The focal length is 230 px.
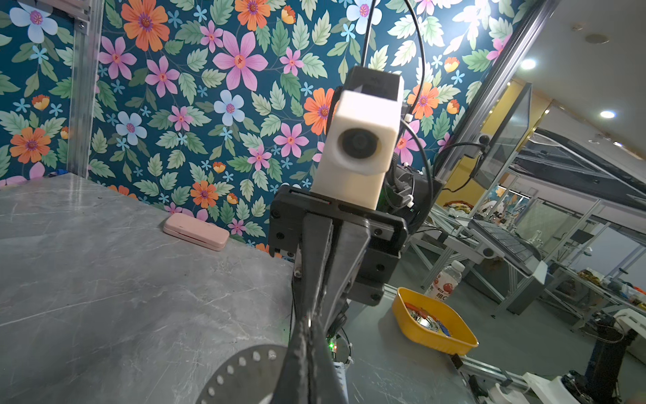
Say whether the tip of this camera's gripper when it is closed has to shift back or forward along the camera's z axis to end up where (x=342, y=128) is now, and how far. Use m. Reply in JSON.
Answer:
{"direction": "forward", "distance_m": 0.022}

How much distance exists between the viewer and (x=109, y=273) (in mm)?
449

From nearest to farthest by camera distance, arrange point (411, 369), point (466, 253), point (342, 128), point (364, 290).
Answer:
point (342, 128), point (364, 290), point (411, 369), point (466, 253)

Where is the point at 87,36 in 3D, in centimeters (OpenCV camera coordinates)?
(-56.0, -39.7, 56.7)

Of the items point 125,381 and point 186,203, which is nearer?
point 125,381

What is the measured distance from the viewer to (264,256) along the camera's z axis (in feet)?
2.326

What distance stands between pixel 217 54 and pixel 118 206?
0.469m

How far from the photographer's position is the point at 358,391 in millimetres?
465

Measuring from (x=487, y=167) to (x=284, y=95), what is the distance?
56.6 cm

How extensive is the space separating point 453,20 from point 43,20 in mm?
950

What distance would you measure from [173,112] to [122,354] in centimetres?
56.4

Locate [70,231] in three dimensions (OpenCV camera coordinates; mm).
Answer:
(-521, 55, 490)

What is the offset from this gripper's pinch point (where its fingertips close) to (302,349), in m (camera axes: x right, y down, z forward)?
(-0.002, -0.005, -0.018)

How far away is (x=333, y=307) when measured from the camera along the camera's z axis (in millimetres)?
120

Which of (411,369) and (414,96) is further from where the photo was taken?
(414,96)

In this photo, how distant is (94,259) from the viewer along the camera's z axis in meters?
0.461

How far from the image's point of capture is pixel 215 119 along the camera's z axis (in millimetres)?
658

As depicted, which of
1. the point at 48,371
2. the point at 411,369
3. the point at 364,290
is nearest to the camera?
the point at 364,290

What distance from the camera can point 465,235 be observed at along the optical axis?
0.807 m

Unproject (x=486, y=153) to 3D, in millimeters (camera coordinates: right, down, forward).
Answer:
(412, -111, 524)

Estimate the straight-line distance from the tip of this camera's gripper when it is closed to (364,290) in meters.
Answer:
0.096

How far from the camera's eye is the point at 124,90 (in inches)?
24.90

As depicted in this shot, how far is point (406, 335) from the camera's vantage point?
656 mm

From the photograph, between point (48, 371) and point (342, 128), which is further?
point (48, 371)

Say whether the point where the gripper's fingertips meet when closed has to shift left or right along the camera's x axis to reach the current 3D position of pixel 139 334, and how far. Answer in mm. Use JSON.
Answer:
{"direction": "left", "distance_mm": 289}

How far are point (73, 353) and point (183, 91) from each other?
0.585 m

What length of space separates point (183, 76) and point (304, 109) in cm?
33.9
